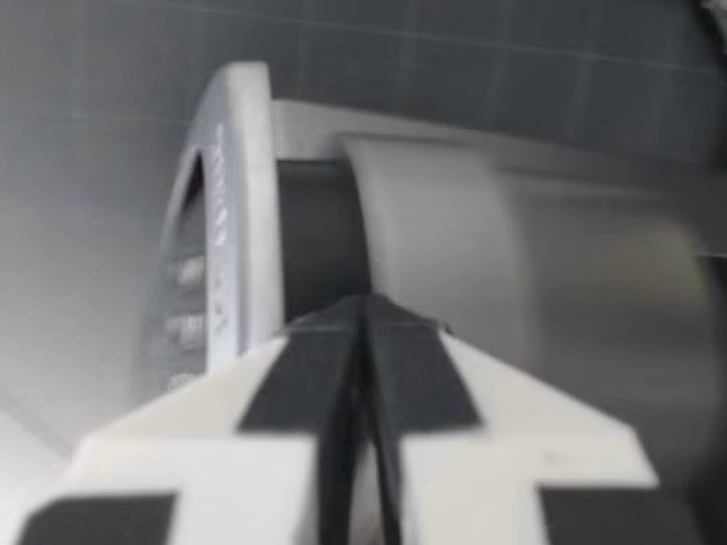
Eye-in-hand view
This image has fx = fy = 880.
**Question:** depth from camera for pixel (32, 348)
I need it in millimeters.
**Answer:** Depth: 425mm.

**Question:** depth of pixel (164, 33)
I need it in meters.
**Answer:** 0.377m or so.

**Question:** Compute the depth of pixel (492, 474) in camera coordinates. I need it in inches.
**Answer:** The depth is 2.5in.

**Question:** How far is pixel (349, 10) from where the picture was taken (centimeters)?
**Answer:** Maybe 38.6cm.

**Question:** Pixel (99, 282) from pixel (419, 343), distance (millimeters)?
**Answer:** It's about 348mm.

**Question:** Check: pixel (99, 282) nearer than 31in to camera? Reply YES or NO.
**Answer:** YES

